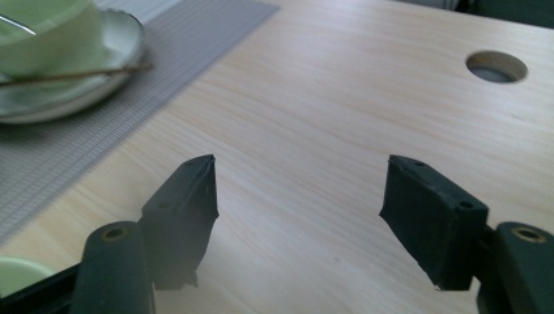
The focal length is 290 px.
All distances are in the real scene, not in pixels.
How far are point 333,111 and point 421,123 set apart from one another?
7.1 centimetres

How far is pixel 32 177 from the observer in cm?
23.2

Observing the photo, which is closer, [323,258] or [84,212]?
[323,258]

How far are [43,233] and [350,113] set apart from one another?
0.821 feet

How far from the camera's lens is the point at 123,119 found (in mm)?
264

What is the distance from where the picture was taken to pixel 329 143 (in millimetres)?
225

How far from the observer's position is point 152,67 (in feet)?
1.019

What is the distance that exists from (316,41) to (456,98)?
0.497 ft

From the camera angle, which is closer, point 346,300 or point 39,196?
point 346,300

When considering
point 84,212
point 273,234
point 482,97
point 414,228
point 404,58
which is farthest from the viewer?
point 404,58

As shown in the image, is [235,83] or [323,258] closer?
[323,258]

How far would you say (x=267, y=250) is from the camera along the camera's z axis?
0.587 feet

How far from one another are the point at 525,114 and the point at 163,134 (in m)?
0.298

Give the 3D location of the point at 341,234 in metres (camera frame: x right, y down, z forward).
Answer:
(0.042, 0.050, 0.181)

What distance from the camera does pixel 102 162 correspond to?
23.4 centimetres

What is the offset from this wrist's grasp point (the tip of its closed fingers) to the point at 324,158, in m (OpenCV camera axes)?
(0.028, -0.004, 0.104)

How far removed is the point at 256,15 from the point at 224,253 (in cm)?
29.9

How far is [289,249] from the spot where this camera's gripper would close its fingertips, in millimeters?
84

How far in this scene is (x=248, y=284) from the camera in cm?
16.8

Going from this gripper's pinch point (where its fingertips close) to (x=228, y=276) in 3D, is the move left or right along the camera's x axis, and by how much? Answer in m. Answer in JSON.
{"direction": "left", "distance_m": 0.038}

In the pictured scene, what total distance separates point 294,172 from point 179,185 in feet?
0.454

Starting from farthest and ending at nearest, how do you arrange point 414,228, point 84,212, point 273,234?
1. point 84,212
2. point 273,234
3. point 414,228

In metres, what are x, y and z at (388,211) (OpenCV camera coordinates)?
(0.040, 0.020, 0.100)

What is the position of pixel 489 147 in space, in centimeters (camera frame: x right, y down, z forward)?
(15.8, -0.6, 20.9)

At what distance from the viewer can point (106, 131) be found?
0.840 feet

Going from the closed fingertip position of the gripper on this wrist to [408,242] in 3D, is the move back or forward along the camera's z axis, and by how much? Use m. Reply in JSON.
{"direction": "back", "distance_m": 0.024}

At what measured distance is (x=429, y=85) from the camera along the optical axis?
0.833 ft
